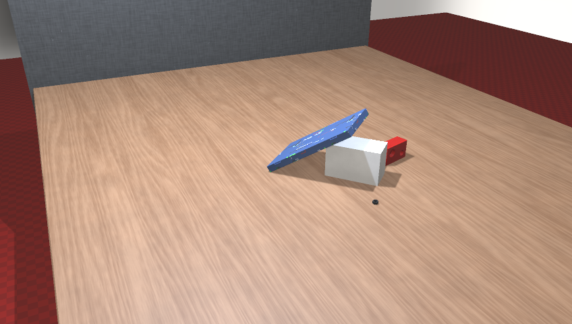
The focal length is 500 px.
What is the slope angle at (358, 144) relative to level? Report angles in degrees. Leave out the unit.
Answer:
0
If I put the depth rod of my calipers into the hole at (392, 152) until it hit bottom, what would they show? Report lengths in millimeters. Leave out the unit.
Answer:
8
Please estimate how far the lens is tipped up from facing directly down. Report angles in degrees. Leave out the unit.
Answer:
63
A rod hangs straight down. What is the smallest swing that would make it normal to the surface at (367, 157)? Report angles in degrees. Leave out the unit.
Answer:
90
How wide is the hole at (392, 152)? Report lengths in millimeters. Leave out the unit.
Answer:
19
